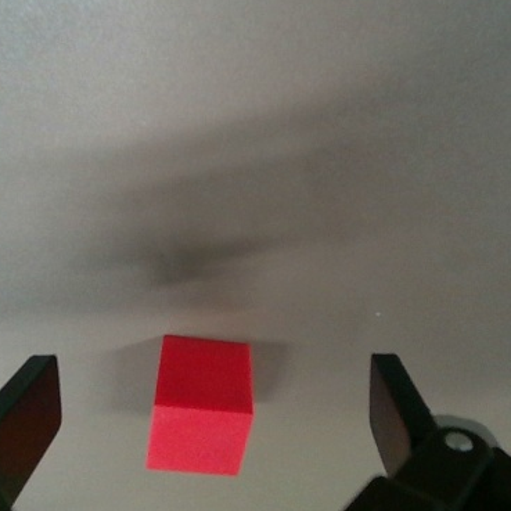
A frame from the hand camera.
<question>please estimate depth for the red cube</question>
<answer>7.3 inches</answer>
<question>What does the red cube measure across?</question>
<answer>1.3 inches</answer>
